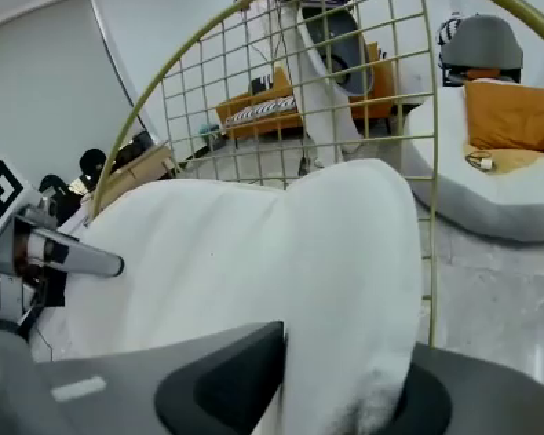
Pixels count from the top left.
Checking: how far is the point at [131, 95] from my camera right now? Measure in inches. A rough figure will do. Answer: ~82 inches
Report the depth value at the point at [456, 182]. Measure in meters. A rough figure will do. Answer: ~0.56 meters
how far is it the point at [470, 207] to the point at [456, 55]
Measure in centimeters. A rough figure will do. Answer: ~92 centimeters
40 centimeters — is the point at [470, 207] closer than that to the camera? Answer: no
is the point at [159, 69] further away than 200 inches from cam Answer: no
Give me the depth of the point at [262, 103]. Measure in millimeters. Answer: ~2130 millimeters
